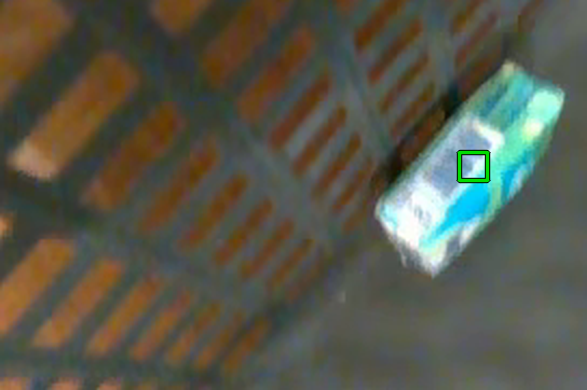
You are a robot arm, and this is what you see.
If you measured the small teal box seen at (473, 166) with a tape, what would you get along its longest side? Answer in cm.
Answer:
~8.0 cm.
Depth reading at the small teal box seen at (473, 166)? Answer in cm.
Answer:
~24.2 cm.
